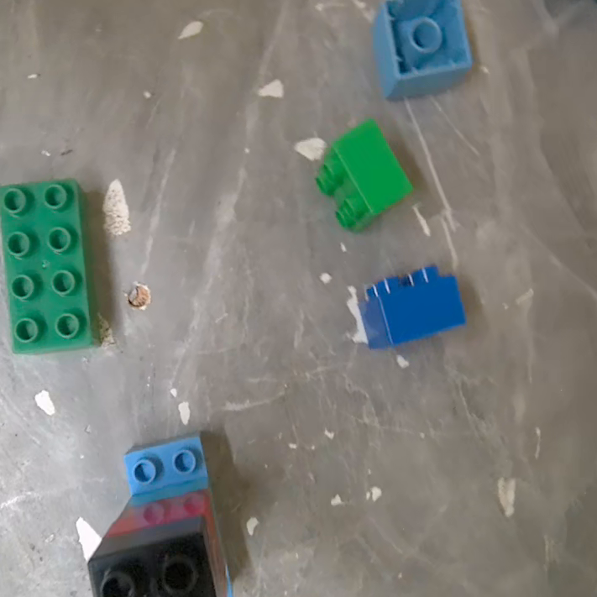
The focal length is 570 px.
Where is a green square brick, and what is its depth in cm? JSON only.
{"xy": [39, 211], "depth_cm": 22.6}
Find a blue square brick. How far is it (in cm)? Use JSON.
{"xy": [168, 469], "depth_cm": 22.9}
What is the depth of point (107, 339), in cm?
24.5
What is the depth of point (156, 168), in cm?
24.7
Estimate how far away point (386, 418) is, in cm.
25.0
